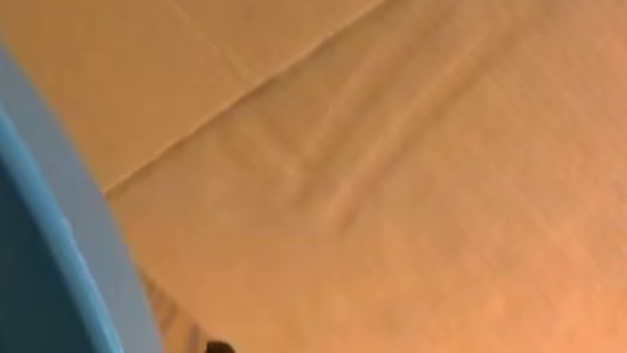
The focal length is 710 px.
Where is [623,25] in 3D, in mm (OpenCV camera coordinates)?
(141, -71, 356)

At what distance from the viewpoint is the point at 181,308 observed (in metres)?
0.524

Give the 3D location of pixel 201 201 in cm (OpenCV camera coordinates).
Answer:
(-7.5, 1.6, 46.1)

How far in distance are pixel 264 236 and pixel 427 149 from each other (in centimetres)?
12.4

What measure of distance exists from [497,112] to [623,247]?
0.112 m

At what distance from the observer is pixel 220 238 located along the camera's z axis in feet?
1.562

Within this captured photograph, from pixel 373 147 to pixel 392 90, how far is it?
39 millimetres

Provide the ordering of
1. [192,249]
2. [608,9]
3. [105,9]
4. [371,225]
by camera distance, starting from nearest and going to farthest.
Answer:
1. [608,9]
2. [105,9]
3. [371,225]
4. [192,249]

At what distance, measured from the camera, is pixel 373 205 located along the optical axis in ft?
1.449

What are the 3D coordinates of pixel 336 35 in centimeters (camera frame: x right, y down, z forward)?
(1.0, -7.4, 37.8)

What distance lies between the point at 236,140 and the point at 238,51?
0.061m

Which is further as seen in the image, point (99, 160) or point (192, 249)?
point (192, 249)

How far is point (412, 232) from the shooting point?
0.448 metres

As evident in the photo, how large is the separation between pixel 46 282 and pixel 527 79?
319mm

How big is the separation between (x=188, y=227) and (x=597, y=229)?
244mm

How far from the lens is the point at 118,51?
1.316 feet

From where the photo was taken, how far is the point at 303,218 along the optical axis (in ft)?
1.497

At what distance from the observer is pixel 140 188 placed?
1.516 feet

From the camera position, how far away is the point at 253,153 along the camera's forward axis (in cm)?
43.2

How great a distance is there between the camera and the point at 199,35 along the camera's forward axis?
389 millimetres

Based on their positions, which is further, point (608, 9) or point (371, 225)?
point (371, 225)

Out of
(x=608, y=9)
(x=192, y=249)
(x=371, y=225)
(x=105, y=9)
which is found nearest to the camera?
(x=608, y=9)

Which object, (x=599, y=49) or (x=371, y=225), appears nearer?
(x=599, y=49)
